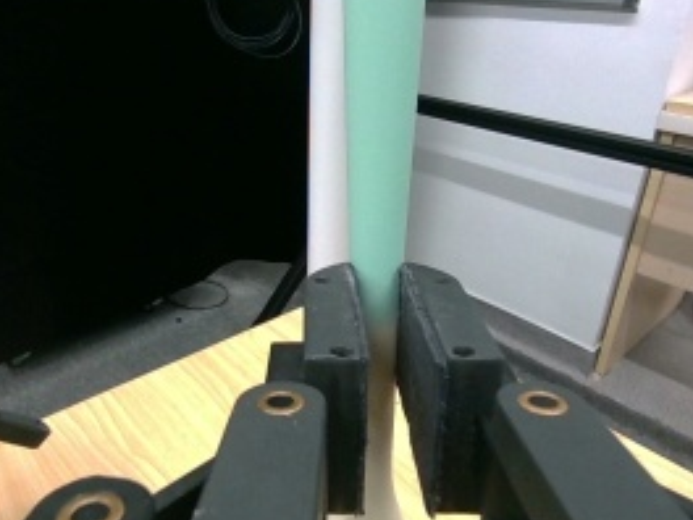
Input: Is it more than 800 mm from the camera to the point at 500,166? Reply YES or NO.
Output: YES
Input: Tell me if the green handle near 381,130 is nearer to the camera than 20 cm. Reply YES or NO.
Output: YES
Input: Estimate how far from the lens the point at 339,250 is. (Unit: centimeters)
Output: 16.4 cm from the camera.
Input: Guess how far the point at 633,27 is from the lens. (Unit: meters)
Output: Roughly 1.227 m.
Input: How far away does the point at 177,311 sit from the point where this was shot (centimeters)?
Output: The depth is 174.2 cm.
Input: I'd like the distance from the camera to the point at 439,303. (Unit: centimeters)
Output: It's about 9.0 cm away.
